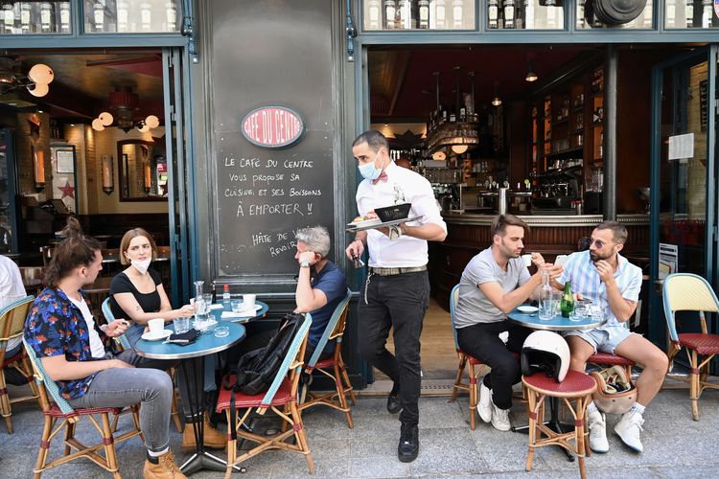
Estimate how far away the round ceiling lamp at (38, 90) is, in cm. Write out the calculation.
Edges: (28, 90), (49, 90)
Real size ≈ 26.8 cm
Apparent size = 49 − 28 = 21 px
Focal length ≈ 510 px
Distance = focal length × real size ÷ apparent size = 510 × 26.8 ÷ 21 = 650.9 cm
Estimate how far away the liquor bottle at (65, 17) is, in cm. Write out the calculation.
Edges: (64, 1), (65, 33)
Real size ≈ 24.6 cm
Apparent size = √((65 − 64)² + (33 − 1)²) = 32 px
Distance = focal length × real size ÷ apparent size = 510 × 24.6 ÷ 32 = 392.1 cm
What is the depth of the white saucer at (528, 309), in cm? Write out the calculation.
Edges: (516, 309), (538, 309)
Real size ≈ 14.2 cm
Apparent size = 538 − 516 = 22 px
Distance = focal length × real size ÷ apparent size = 510 × 14.2 ÷ 22 = 329.2 cm
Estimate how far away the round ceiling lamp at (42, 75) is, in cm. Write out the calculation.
Edges: (28, 74), (54, 74)
Real size ≈ 30.1 cm
Apparent size = 54 − 28 = 26 px
Distance = focal length × real size ÷ apparent size = 510 × 30.1 ÷ 26 = 590.4 cm
